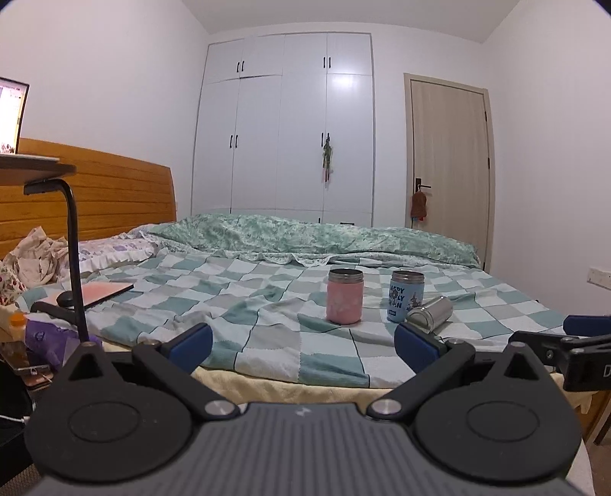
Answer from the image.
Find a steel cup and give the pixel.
(430, 315)
